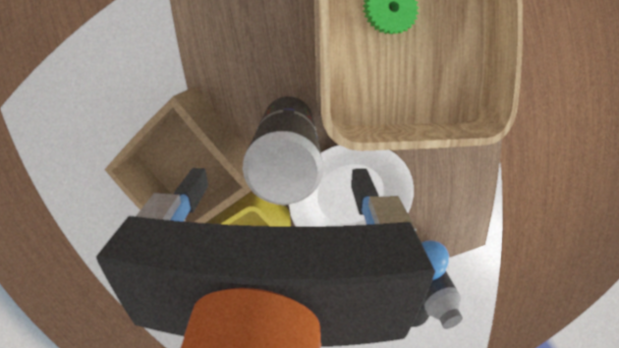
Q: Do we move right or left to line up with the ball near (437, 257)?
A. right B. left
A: A.
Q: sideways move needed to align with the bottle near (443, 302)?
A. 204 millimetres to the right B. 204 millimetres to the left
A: A.
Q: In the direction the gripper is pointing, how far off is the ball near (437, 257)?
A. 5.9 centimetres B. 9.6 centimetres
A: B.
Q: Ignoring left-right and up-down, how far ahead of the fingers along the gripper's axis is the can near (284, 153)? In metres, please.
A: 0.012 metres.
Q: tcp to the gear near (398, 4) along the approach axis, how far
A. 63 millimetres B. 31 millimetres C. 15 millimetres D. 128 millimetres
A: D.
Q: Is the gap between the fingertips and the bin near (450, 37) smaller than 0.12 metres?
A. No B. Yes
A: A.
